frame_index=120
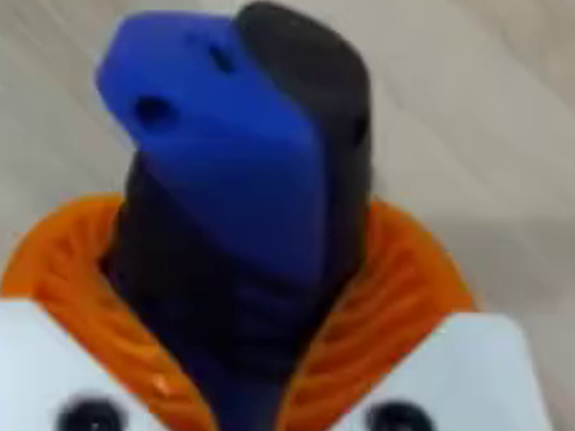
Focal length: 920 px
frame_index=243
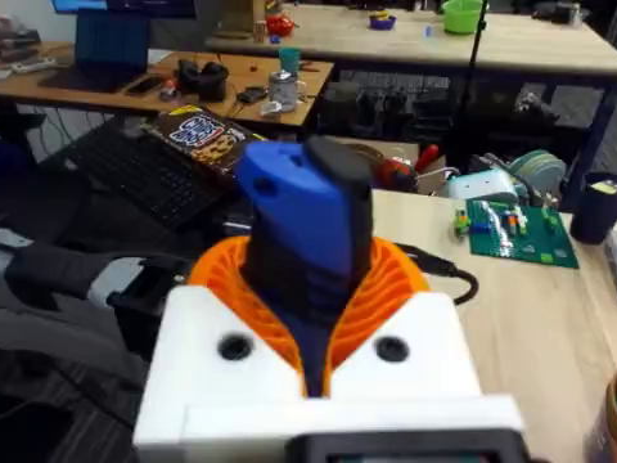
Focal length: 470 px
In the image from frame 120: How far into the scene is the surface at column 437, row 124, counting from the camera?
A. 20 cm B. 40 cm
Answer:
B.
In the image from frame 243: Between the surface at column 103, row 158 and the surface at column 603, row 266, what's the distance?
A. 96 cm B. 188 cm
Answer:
A.
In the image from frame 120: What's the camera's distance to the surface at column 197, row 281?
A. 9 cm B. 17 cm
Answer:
B.
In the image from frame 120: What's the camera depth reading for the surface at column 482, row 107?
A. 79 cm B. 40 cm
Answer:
B.
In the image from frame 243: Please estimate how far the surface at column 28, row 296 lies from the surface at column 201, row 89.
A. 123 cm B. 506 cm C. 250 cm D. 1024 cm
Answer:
A.
